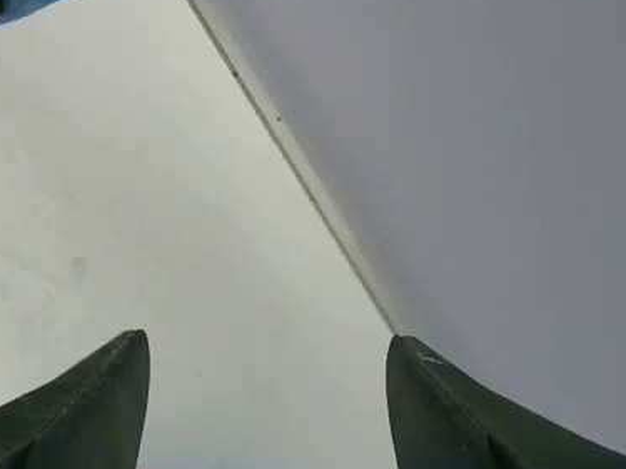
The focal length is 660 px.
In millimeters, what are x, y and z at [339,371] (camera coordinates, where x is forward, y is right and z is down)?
(658, 26, 138)

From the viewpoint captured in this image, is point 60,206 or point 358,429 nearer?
point 60,206

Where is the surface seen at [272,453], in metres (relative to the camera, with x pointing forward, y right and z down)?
(0.588, -0.037, 0.199)

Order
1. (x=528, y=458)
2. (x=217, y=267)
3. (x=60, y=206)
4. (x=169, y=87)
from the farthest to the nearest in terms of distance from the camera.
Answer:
(x=169, y=87), (x=217, y=267), (x=60, y=206), (x=528, y=458)

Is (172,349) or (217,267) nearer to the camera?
(172,349)

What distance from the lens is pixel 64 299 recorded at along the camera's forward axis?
1.783 feet

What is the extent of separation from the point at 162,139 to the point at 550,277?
0.391m

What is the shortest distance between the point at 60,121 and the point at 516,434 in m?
0.592

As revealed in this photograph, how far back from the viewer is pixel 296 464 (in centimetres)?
59.6

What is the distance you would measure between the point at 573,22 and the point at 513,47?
0.173ft

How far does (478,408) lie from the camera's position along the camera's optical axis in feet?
0.324

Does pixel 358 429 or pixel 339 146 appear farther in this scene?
pixel 339 146

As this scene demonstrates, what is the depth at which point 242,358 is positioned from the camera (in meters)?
0.608

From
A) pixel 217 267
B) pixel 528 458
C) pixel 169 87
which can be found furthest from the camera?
pixel 169 87

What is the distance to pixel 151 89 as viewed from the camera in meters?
0.667

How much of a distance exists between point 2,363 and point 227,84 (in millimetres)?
375

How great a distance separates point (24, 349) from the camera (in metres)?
0.512

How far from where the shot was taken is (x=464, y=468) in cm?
9.0

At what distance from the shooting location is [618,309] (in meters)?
0.567

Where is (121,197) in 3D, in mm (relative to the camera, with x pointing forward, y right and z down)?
(605, -179, -34)

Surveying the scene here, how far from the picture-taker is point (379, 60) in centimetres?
64.4

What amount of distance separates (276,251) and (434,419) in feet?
1.865

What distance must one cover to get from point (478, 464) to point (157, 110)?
62.3 centimetres
